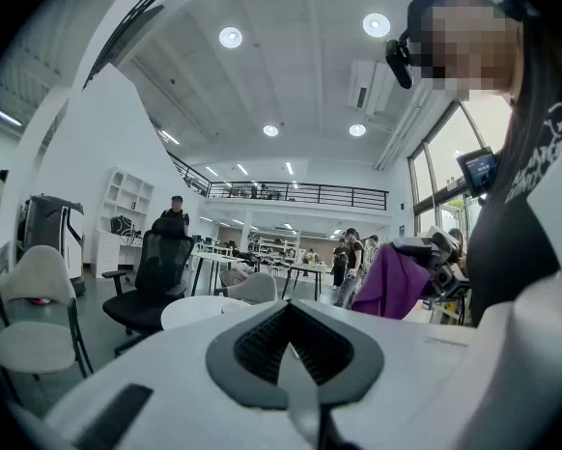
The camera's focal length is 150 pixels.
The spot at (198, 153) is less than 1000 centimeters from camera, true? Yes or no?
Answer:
Yes.
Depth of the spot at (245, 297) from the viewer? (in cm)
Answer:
118 centimeters.
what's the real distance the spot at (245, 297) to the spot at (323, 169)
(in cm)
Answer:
522 centimeters.
